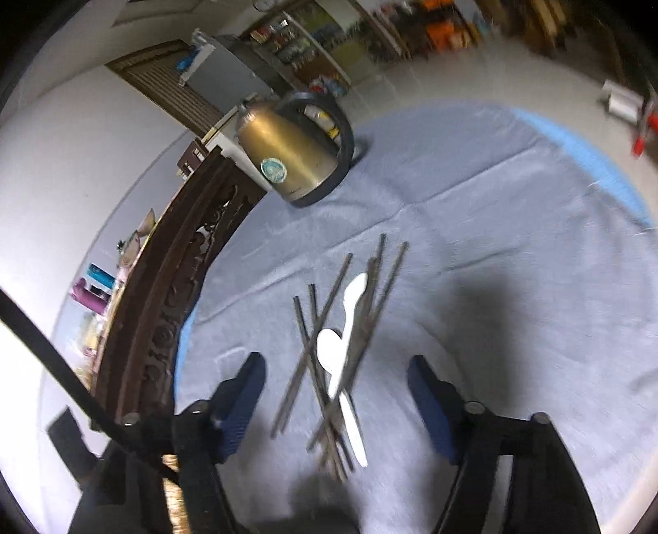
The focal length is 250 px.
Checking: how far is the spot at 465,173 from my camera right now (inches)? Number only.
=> 10.1
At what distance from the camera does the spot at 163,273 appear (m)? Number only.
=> 0.557
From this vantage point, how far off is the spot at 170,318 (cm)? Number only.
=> 55.2
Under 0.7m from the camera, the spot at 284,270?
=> yes
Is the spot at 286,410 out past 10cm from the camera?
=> yes
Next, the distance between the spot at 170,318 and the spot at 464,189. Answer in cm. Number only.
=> 67.6
